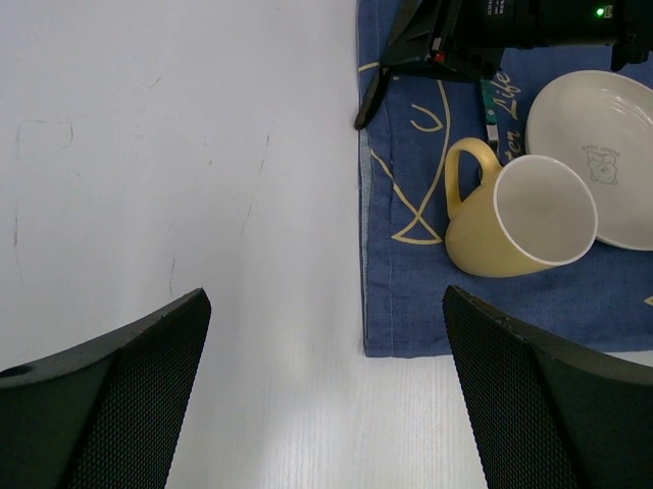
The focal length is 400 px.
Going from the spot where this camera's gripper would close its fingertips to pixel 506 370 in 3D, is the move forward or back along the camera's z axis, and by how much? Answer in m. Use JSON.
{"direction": "back", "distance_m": 0.052}

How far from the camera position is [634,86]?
424 mm

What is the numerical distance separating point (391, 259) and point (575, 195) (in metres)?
0.147

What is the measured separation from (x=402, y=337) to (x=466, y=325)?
21.0 centimetres

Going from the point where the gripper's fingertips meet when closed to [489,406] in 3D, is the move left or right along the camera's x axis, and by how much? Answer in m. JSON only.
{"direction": "right", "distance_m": 0.046}

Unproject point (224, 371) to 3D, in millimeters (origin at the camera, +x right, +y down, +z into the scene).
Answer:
(-81, 96, 308)

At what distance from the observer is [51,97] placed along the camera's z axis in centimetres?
34.2

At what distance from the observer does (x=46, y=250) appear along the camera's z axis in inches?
12.22

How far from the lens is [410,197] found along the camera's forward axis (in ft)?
1.173

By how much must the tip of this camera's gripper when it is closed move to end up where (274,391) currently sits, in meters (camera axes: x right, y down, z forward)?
(-0.041, 0.095, 0.160)

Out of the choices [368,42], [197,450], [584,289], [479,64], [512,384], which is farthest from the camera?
[368,42]

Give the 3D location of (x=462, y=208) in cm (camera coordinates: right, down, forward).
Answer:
(10.7, -3.2, 32.1)

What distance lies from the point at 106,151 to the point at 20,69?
0.353 ft

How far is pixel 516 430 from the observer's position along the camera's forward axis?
9.2 centimetres

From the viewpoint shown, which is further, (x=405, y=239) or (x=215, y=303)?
(x=405, y=239)

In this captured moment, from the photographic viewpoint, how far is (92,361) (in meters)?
0.081

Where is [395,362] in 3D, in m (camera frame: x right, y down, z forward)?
(0.054, 0.095, 0.329)

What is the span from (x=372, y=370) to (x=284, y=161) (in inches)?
7.77

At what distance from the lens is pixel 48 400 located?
2.53 inches

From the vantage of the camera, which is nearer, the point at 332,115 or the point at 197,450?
the point at 197,450

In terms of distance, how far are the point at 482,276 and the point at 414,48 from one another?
20.1 cm

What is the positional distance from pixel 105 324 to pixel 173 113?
0.190 meters

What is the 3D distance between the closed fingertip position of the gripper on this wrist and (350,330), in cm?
18.9

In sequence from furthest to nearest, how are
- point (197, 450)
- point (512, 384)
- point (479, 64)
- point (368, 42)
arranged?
point (368, 42)
point (479, 64)
point (197, 450)
point (512, 384)

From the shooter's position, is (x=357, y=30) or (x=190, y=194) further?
(x=357, y=30)

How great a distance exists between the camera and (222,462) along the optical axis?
29.2 centimetres

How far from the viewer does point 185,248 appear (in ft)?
1.073
